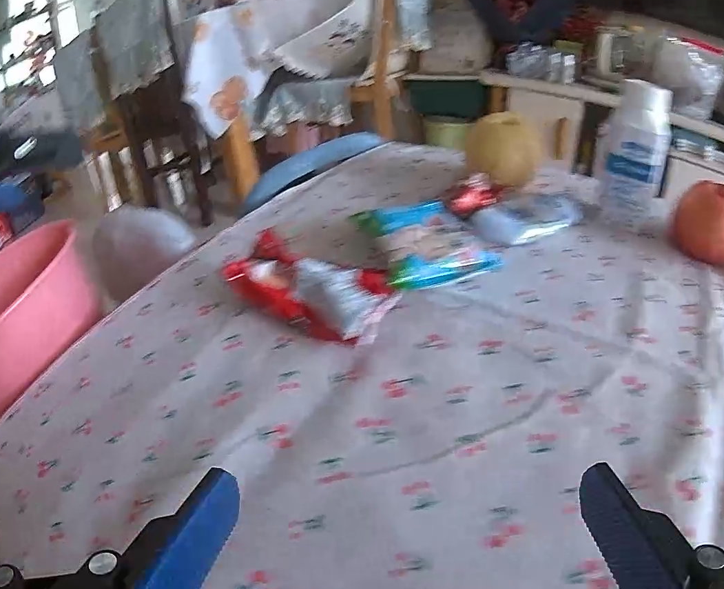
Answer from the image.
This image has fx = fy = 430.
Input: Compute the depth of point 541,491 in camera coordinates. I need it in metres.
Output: about 0.151 metres
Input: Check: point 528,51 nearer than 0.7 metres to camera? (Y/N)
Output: N
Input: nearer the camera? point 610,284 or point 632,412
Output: point 632,412
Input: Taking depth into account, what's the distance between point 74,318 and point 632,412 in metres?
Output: about 0.404 metres
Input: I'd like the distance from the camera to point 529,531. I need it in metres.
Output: about 0.137 metres
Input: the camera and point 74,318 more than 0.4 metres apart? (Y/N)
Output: N
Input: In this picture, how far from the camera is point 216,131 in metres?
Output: about 1.283 metres
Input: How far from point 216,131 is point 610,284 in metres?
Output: about 1.331 metres
